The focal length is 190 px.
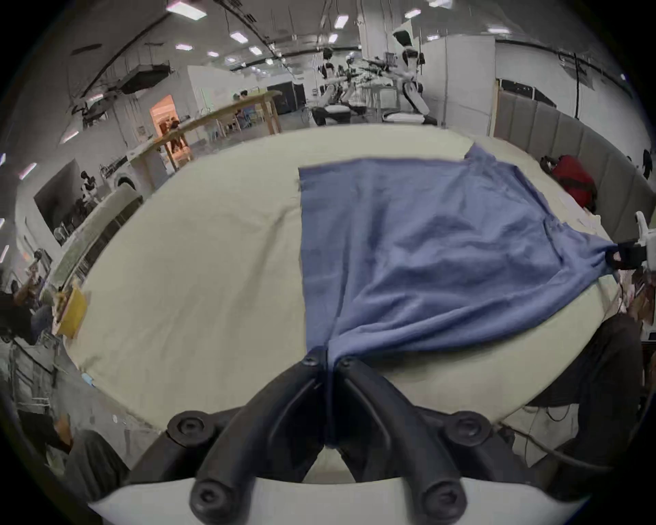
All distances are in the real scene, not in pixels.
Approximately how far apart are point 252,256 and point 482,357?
310 millimetres

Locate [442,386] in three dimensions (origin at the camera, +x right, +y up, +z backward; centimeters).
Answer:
(11.0, -11.9, -14.2)

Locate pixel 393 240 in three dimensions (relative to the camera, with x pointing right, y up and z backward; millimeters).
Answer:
(85, 30, -243)

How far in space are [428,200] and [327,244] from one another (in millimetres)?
196

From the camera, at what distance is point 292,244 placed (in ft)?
0.903

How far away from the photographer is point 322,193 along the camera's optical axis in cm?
34.0

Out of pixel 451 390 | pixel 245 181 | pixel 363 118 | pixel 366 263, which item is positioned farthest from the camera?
pixel 363 118

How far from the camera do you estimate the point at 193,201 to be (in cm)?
46.9

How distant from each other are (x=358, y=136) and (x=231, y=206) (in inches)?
22.93

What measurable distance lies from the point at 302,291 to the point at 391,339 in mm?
119

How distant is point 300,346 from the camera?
0.182 metres

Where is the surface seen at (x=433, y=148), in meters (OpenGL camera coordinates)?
(0.366, 0.399, -0.535)

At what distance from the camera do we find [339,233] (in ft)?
0.881

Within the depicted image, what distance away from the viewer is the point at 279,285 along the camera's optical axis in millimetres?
232

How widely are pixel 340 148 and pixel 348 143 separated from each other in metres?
0.075

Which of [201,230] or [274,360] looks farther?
[201,230]

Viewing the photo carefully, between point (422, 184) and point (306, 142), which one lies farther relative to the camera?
point (306, 142)

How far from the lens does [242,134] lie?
432.2 centimetres

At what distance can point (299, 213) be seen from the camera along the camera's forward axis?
1.050ft

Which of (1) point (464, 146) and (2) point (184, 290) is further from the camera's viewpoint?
(1) point (464, 146)

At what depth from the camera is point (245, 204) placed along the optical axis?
383 millimetres

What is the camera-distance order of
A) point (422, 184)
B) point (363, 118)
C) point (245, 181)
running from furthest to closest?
point (363, 118) > point (245, 181) > point (422, 184)

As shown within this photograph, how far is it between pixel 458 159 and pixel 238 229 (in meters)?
0.653
